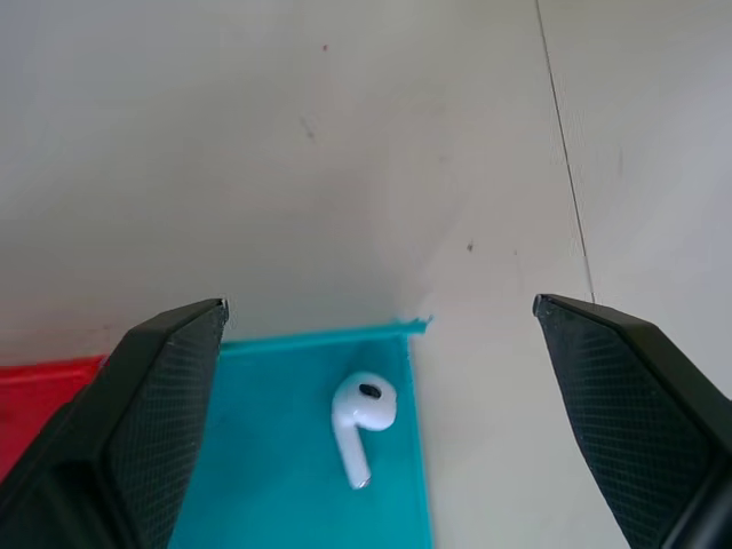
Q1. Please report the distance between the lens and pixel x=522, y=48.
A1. ~7.7 in.

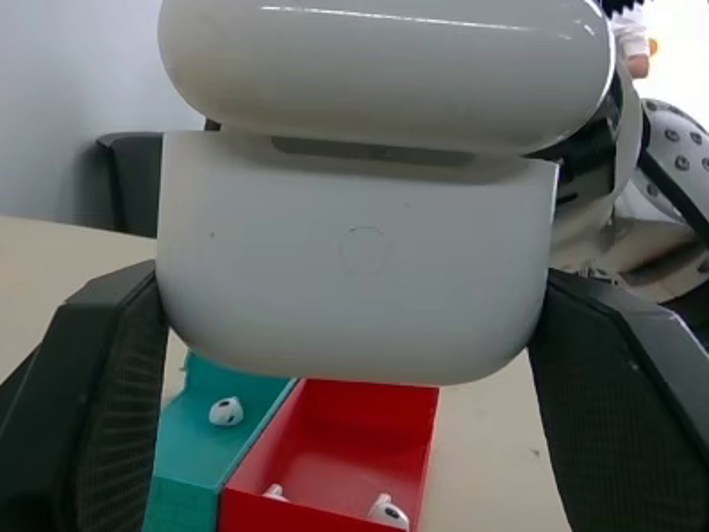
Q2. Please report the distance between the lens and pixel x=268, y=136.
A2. ~3.4 in.

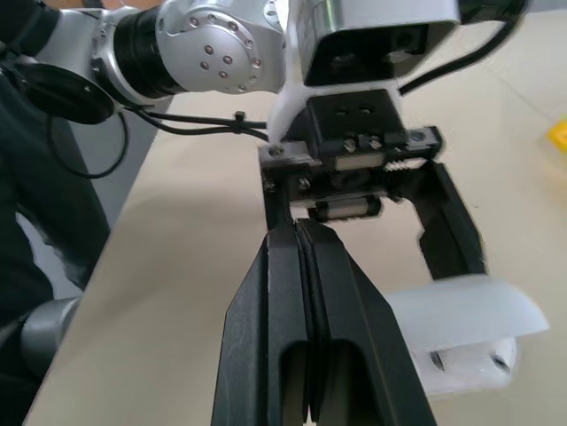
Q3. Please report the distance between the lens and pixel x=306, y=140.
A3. ~5.8 in.

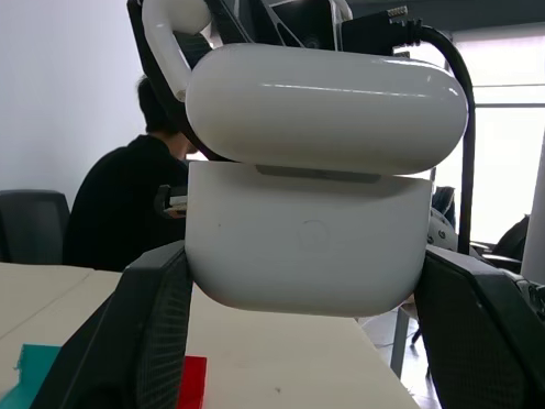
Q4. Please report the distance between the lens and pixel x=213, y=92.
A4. ~2.9 in.

